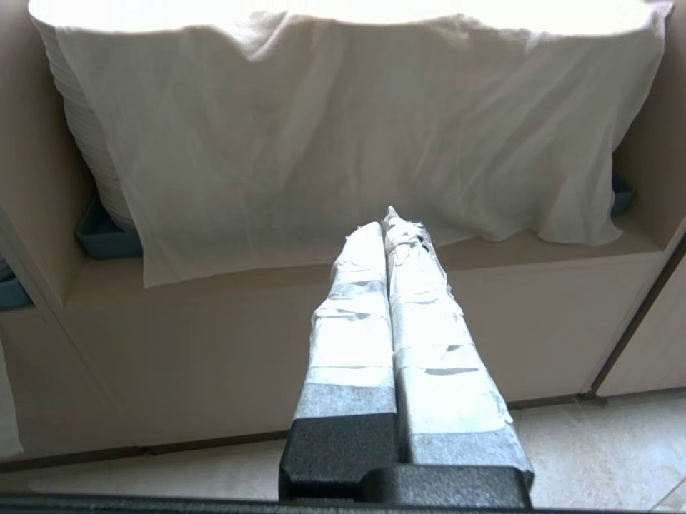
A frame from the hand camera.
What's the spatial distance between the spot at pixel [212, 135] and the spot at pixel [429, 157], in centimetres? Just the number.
26.7
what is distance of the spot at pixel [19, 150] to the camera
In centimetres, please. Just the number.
50.4
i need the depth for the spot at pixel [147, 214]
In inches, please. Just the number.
22.9
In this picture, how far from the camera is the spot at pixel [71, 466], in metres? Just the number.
0.811
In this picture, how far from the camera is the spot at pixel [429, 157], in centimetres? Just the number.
58.7
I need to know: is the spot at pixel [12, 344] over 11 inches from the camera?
yes
